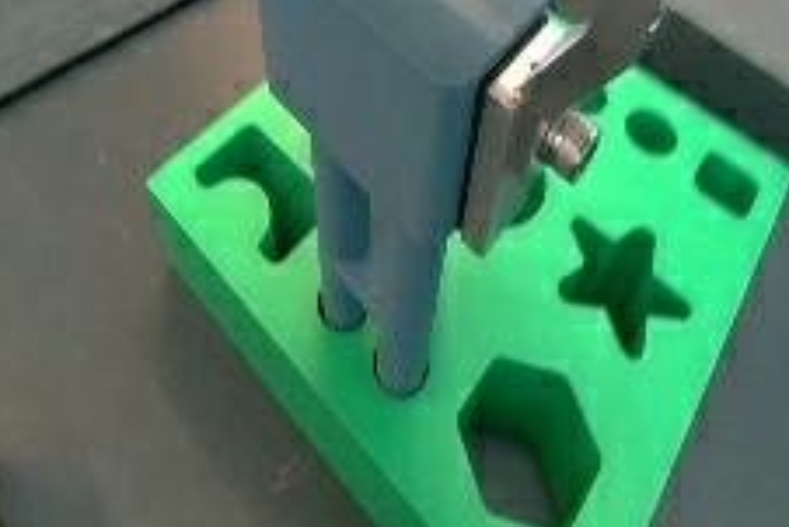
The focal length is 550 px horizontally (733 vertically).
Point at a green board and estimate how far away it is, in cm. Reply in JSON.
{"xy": [588, 340], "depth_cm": 22.3}
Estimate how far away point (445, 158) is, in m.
0.122
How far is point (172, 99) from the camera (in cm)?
35.9
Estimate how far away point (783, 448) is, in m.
0.255
